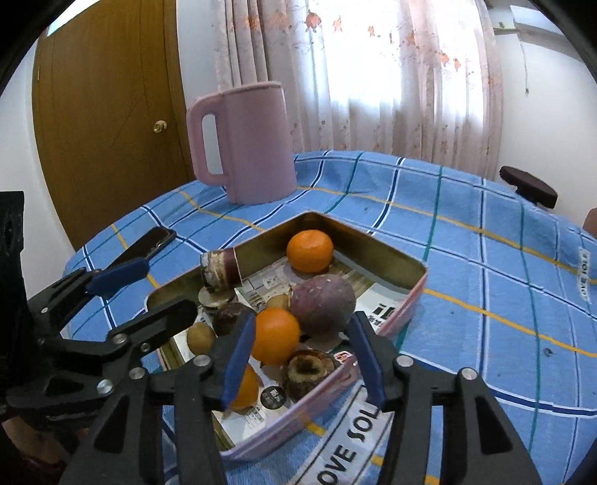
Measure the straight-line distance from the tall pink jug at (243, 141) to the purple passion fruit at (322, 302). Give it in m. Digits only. 0.303
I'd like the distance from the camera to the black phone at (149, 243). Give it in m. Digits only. 0.312
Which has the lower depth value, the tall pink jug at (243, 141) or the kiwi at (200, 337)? kiwi
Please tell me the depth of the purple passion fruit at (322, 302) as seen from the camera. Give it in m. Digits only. 0.154
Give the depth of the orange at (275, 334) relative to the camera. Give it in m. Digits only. 0.147
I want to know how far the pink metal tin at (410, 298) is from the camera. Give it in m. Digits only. 0.144
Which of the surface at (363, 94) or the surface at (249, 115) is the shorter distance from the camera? surface at (249, 115)
